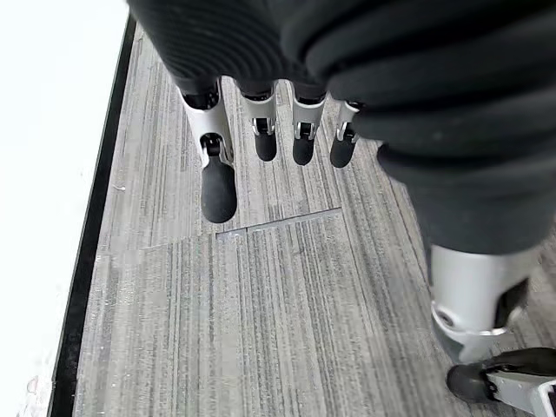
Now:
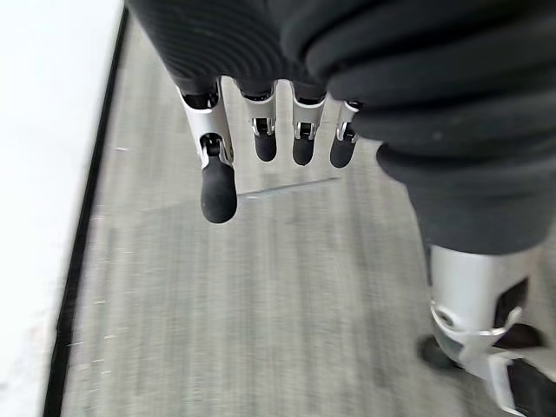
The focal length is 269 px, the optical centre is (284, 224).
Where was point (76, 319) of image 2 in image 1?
[78, 368]
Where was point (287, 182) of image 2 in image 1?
[291, 214]
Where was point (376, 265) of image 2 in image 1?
[390, 292]
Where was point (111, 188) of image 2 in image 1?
[114, 228]
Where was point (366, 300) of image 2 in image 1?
[384, 329]
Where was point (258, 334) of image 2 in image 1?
[273, 374]
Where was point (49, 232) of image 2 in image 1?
[50, 277]
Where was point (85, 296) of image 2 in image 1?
[87, 343]
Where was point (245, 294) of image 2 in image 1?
[257, 331]
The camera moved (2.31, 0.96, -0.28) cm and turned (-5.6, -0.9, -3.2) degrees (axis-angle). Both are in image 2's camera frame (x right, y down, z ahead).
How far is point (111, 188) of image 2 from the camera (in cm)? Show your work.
Match in image 1: (114, 228)
Lens distortion: small
With the camera's turn undone = (114, 228) rotated by (5.6, 0.9, 3.2) degrees = (120, 192)
Disparity in x = 120 - 111 = 9 px, too small to triangulate
Depth ≈ 66.0 cm
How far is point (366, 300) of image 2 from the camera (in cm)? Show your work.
Match in image 1: (384, 329)
Lens distortion: small
With the camera's turn undone = (384, 329) rotated by (5.6, 0.9, 3.2) degrees = (380, 306)
Disparity in x = 380 - 366 = 14 px
Pixels from centre = 380 - 284 = 96 px
Depth = (focal length * move right - pixels from centre * move ahead) / disparity = (269 * 2.31 - 96 * (-0.28)) / 14 = (621.39 - (-26.88)) / 14 = 648.27 / 14 = 46.3 cm
